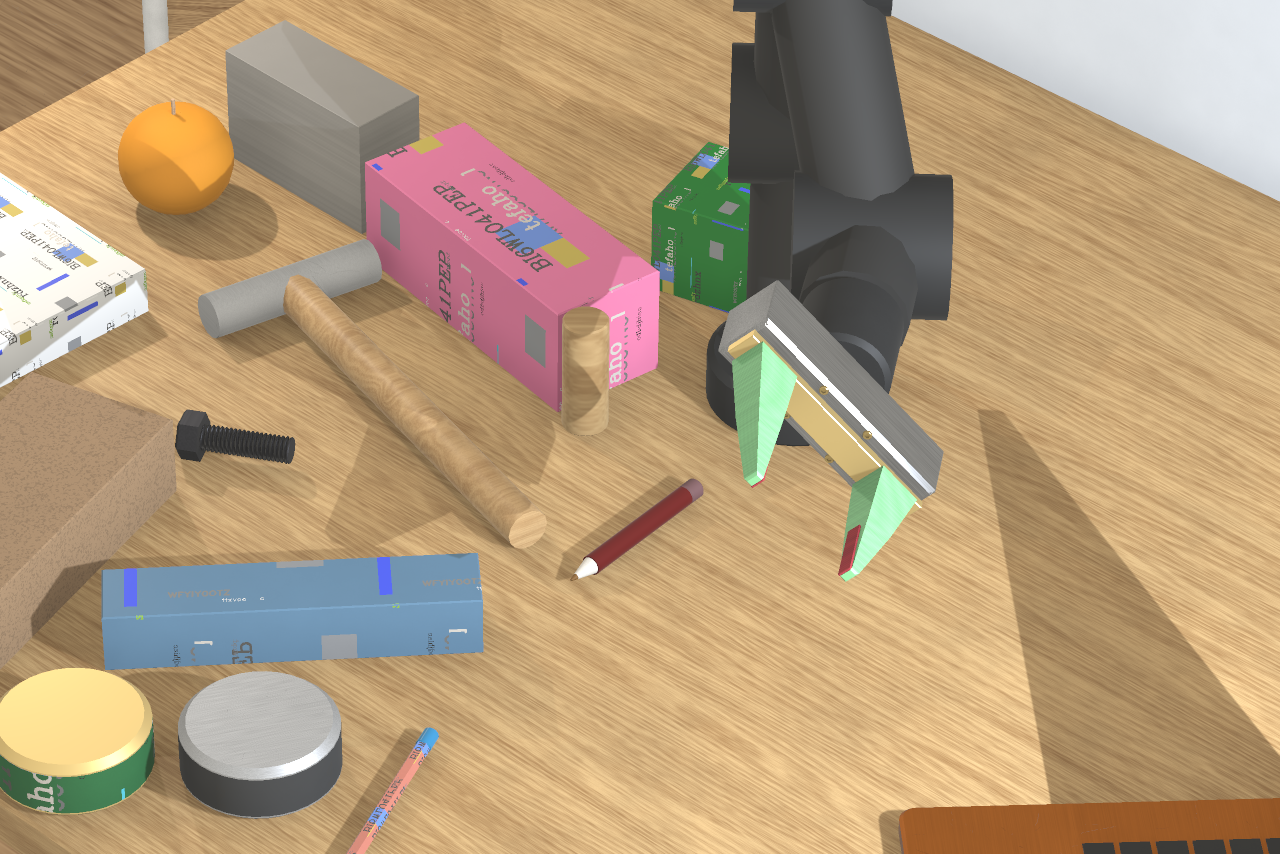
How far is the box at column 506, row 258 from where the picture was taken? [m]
~2.73 m.
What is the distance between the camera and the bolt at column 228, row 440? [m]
~2.67 m.
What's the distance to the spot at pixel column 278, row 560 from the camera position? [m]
~2.61 m.
